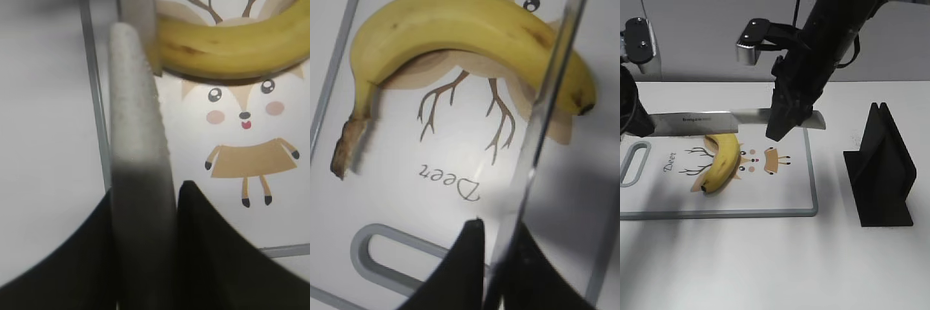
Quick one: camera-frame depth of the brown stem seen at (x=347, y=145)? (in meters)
0.250
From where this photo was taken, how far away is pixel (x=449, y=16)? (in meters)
0.223
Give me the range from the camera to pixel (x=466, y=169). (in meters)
0.251
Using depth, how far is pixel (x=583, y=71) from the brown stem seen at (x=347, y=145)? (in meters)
0.159
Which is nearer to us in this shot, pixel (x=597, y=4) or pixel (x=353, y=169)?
pixel (x=597, y=4)
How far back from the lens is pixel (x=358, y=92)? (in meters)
0.247
